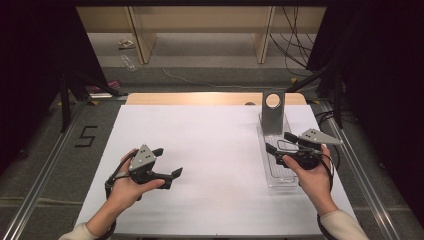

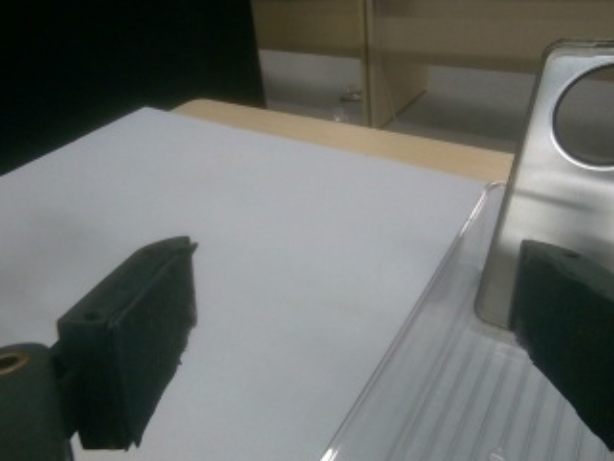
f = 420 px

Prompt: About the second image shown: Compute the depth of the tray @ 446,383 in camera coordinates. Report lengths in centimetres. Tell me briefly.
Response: Approximately 22.6 cm.

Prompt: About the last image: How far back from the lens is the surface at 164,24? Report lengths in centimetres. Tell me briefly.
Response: It's 134.9 cm away.

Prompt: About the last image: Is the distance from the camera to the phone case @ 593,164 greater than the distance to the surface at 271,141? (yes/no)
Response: no

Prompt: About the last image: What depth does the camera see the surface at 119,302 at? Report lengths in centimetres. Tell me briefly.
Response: The camera is 6.9 cm from the surface at 119,302.

